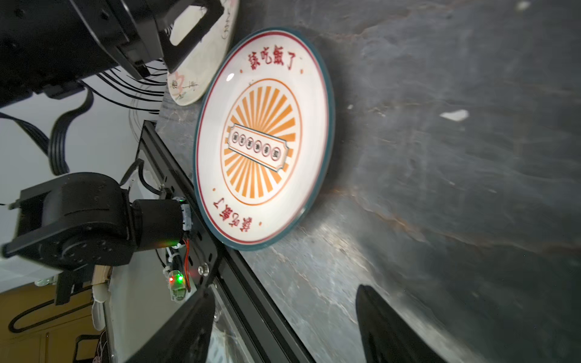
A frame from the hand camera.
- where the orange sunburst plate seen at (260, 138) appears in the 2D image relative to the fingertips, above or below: above
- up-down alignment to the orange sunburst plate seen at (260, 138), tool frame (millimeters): up: 29
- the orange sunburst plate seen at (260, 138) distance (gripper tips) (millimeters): 153
